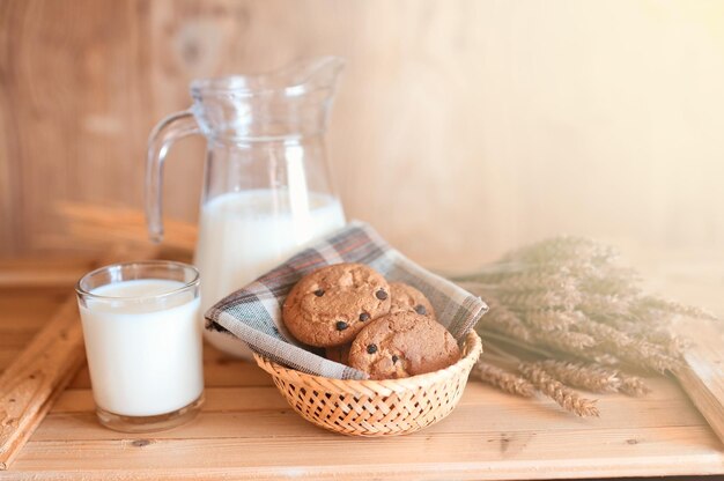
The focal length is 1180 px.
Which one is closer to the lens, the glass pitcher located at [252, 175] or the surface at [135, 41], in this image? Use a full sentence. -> Measured from the camera, the closer of the glass pitcher located at [252, 175] and the surface at [135, 41] is the glass pitcher located at [252, 175].
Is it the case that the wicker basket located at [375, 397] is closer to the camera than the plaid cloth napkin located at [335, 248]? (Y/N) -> Y.
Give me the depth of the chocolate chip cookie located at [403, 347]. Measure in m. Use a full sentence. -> The range from the camera to the chocolate chip cookie located at [403, 347] is 0.648 meters.
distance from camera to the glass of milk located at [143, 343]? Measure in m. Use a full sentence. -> From the lens, the glass of milk located at [143, 343] is about 0.668 meters away.
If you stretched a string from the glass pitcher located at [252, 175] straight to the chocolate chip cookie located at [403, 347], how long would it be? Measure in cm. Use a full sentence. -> As the crow flies, the glass pitcher located at [252, 175] to the chocolate chip cookie located at [403, 347] is 17.9 centimeters.
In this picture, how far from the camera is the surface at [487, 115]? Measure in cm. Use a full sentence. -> From where the picture was taken, the surface at [487, 115] is about 97.4 centimeters away.
